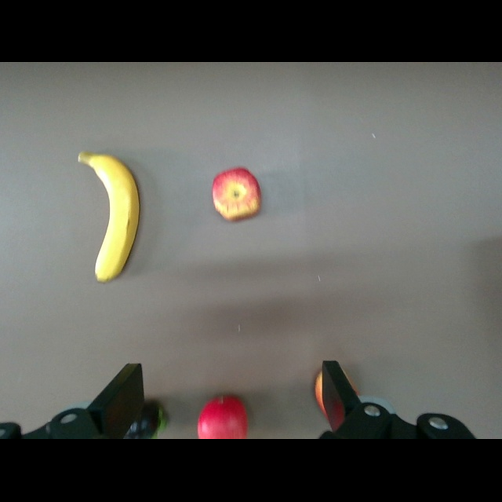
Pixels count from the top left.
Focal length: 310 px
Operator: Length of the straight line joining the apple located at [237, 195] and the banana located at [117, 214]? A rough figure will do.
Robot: Estimated: 18 cm.
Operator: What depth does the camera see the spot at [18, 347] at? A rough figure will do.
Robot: The depth is 49 cm.
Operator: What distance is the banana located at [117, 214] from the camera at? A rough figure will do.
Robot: The banana located at [117, 214] sits about 44 cm away.
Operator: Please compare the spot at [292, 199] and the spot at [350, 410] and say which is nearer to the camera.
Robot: That would be the spot at [350, 410].
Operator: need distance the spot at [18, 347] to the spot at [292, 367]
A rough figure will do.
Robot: approx 45 cm
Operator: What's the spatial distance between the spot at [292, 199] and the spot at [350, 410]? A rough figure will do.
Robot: That's roughly 37 cm.
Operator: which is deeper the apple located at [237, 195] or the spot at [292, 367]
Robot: The spot at [292, 367] is further away.
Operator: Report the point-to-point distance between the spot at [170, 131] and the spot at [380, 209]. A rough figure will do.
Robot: Close to 33 cm.
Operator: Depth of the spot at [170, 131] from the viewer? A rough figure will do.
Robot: 45 cm from the camera.
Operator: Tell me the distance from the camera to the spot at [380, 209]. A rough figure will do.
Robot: Around 45 cm.
